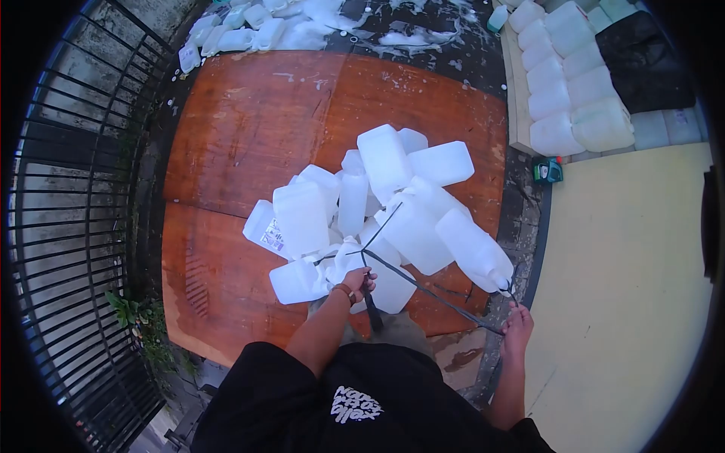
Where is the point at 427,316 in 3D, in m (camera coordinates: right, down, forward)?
(0.410, 0.611, 1.445)

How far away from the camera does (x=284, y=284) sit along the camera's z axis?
95.7 centimetres

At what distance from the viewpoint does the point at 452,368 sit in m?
1.51

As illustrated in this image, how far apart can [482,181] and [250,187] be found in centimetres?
150.8

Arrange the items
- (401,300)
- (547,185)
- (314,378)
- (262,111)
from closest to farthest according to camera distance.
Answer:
(314,378), (401,300), (262,111), (547,185)

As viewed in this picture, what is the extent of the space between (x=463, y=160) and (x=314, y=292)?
0.83 metres

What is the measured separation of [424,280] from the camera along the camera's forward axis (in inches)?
56.65

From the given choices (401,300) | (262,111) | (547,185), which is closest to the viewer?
(401,300)

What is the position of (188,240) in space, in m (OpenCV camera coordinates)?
(-1.311, 0.108, 1.338)

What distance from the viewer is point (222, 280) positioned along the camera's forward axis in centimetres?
135.9

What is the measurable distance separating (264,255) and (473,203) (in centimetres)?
138.0

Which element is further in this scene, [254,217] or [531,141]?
[531,141]

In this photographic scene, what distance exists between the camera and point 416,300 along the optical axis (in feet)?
4.70

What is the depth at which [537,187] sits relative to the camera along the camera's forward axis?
1.47 m

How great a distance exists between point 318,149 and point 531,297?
189.2cm

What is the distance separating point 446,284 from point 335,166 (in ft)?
3.32

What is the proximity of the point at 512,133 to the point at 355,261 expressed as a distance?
1514 mm

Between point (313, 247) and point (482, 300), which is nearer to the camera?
point (313, 247)

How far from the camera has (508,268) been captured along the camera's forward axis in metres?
0.53

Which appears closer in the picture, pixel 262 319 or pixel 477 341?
pixel 262 319

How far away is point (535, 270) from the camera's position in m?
1.45

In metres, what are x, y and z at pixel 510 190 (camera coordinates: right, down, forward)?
(1.042, -0.256, 1.433)

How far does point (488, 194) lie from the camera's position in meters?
1.40
